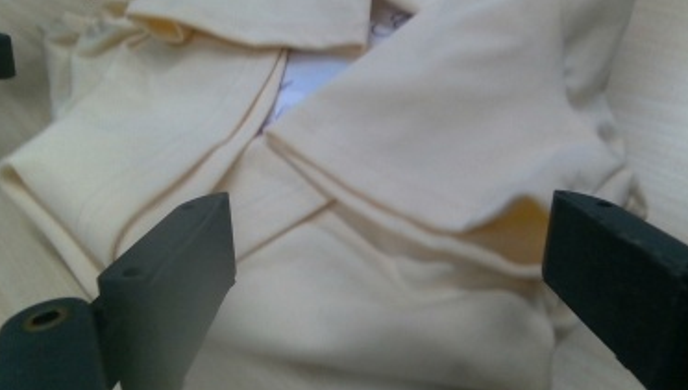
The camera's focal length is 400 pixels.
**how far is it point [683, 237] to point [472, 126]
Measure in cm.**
8.9 centimeters

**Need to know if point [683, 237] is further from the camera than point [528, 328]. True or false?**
True

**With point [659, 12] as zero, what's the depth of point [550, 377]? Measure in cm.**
-12.1 centimeters

